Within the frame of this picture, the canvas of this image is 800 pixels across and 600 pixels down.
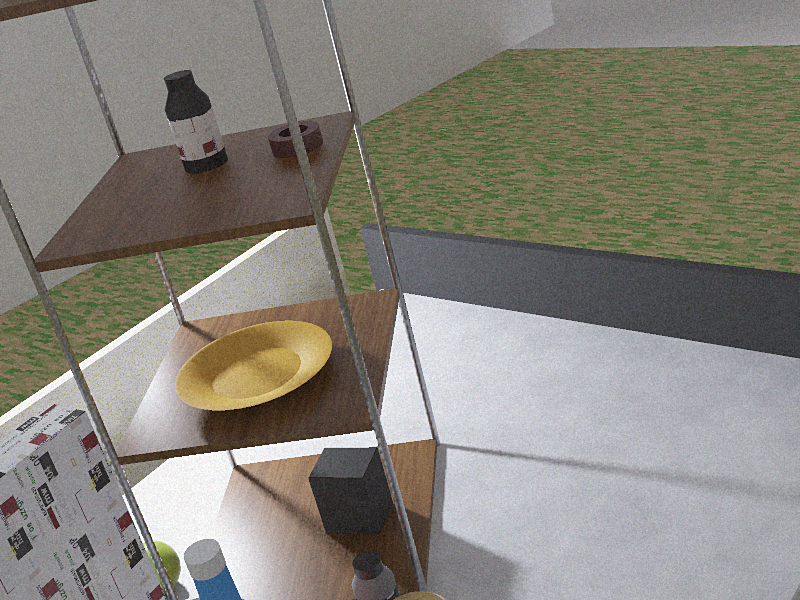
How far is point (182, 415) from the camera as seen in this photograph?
1164 mm

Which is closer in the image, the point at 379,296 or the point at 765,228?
the point at 379,296

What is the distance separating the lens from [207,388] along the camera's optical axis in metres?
1.190

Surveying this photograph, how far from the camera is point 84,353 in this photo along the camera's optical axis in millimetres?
3719

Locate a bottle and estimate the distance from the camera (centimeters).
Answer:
[373,578], 111.0 centimeters

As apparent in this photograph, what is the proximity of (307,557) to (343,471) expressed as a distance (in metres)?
0.114

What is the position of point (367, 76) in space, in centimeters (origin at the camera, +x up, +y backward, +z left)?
(108.7, -521.1, 15.8)

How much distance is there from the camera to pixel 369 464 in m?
1.258

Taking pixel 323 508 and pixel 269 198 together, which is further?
pixel 323 508

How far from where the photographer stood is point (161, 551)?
1.265 m

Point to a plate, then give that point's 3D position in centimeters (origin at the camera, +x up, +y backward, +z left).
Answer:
[253, 365], at (-7.4, -121.8, 16.7)

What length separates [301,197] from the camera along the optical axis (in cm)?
100.9

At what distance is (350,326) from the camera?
3.331ft

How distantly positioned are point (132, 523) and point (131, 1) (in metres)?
3.535

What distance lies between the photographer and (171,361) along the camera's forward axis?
50.34 inches

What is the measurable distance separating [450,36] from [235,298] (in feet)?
13.369

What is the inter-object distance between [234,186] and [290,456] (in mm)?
521

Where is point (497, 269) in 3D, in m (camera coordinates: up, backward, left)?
(0.048, -1.673, -0.152)
